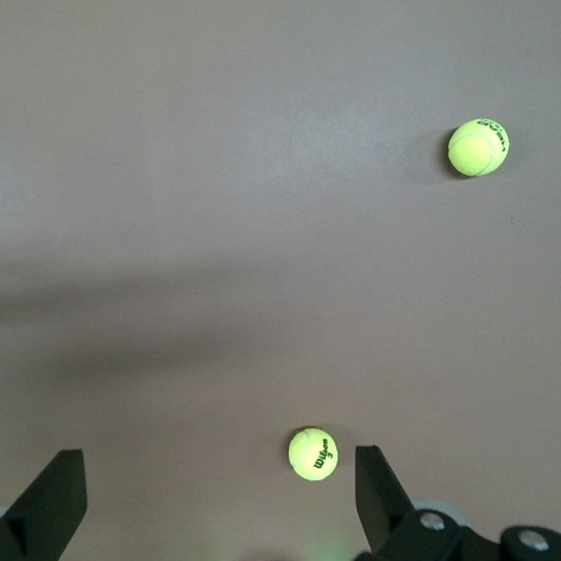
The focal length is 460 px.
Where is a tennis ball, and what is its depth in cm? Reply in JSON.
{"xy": [479, 145], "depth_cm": 53.4}
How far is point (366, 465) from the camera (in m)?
0.14
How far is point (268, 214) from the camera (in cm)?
61.3
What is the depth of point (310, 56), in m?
0.57
